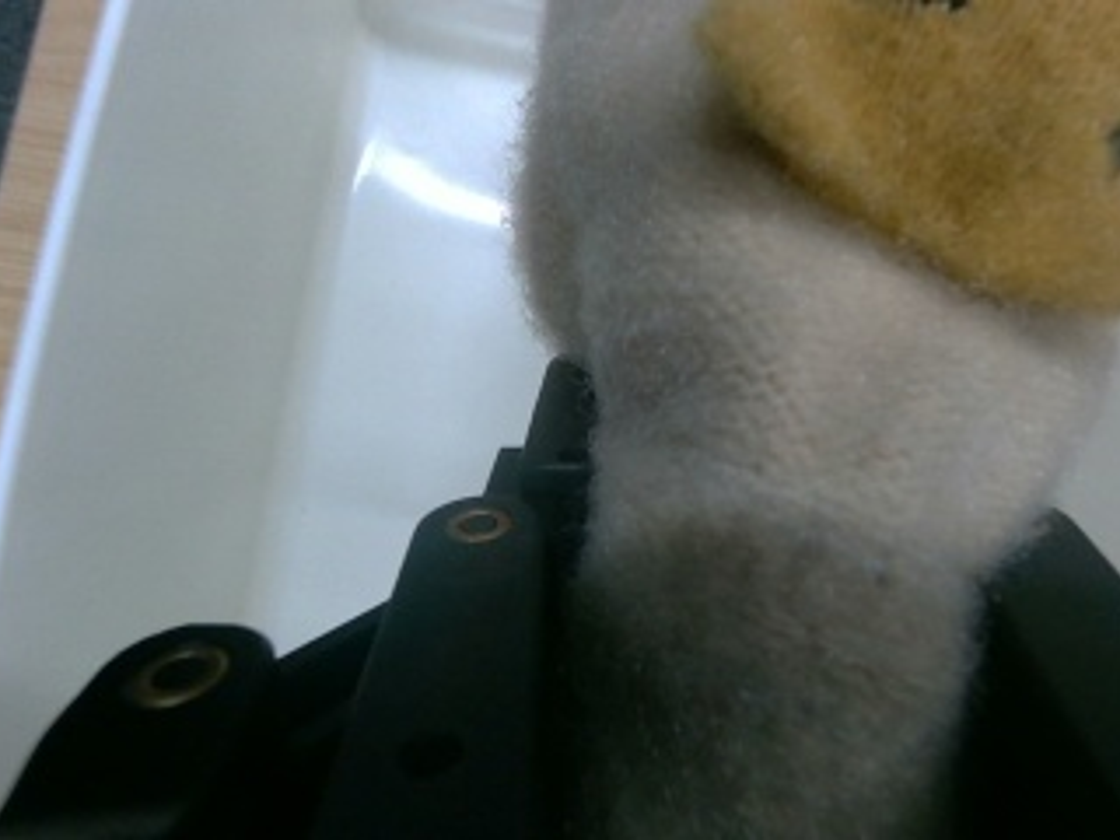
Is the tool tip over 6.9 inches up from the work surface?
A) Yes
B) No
B
